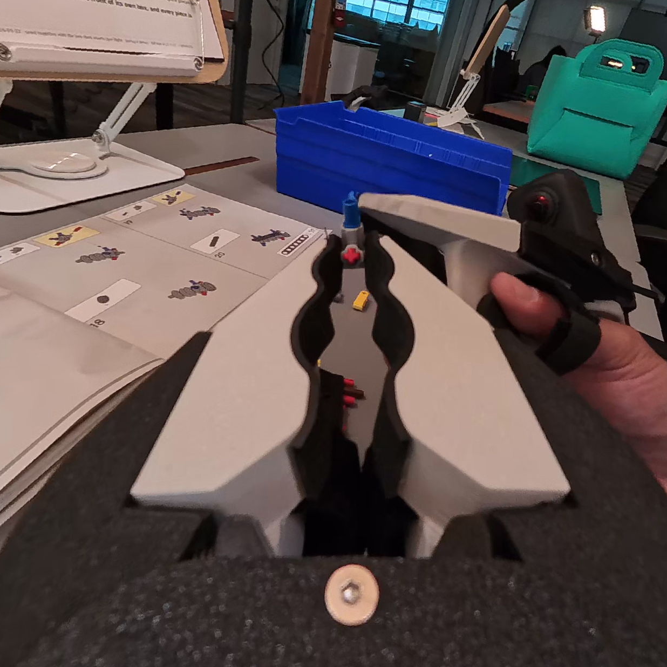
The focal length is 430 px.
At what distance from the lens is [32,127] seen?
6.550 ft

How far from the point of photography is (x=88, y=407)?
224 mm

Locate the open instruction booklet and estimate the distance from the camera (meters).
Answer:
(9, 335), 0.267 meters

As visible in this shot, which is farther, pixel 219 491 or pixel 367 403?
pixel 367 403

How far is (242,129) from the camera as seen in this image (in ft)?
2.617

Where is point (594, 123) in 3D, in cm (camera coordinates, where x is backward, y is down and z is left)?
(-109.2, -57.8, -71.8)

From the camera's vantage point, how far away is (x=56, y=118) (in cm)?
134.4

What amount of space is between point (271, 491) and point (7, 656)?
3.3 cm

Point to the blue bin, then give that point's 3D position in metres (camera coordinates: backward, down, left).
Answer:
[390, 156], at (-0.471, -0.203, -0.067)

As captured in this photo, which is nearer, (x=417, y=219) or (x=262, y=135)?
(x=417, y=219)

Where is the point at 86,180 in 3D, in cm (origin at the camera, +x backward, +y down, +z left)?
(-48.0, -17.1, 26.8)

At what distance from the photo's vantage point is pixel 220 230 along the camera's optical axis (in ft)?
1.447

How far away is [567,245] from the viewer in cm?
16.5

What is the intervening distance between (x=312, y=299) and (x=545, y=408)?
56 millimetres

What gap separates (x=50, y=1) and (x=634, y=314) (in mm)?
628

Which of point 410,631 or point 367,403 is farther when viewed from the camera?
point 367,403

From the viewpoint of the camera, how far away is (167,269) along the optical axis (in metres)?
0.365

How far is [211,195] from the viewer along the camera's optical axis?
50.8cm
